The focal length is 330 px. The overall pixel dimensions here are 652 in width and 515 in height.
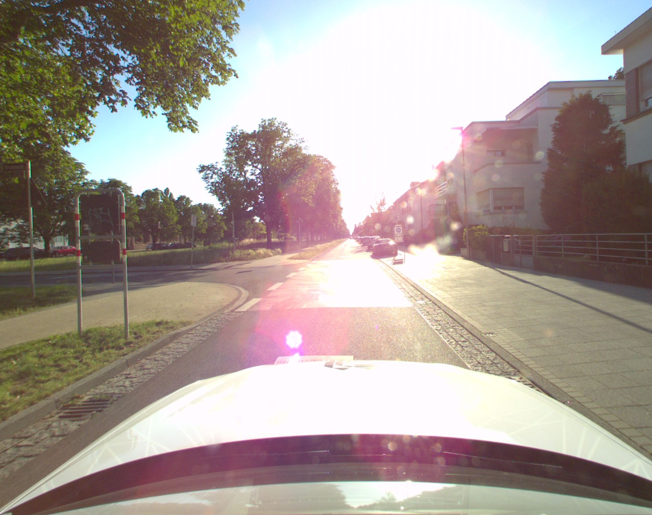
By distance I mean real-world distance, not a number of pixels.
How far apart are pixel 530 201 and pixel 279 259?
1760cm

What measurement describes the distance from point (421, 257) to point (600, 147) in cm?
1034

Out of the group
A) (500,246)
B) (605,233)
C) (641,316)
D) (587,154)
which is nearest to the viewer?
(641,316)

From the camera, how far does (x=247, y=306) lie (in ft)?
26.4

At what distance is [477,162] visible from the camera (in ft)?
76.1

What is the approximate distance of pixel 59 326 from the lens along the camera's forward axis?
238 inches

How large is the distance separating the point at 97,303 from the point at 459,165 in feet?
86.2

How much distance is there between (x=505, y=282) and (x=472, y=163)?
701 inches

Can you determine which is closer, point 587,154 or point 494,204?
point 587,154

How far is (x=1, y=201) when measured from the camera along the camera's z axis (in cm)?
3180

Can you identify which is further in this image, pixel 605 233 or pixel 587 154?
pixel 587 154

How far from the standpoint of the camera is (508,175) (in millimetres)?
20756

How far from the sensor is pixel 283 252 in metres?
32.8

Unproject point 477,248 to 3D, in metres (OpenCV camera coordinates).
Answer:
(7.82, -0.45, 16.33)

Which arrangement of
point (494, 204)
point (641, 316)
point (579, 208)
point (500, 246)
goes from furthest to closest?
point (494, 204) → point (500, 246) → point (579, 208) → point (641, 316)

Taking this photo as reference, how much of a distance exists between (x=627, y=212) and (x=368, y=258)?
1679 centimetres

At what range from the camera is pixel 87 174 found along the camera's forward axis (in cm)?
4082

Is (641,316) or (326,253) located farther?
(326,253)

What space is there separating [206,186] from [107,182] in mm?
24643

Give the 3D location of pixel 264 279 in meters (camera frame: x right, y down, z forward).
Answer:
(-2.33, 0.82, 12.76)

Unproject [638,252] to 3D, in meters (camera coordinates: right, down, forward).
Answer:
(8.26, -0.12, 8.09)

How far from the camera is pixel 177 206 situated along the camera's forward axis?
213 feet

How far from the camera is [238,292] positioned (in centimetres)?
1014
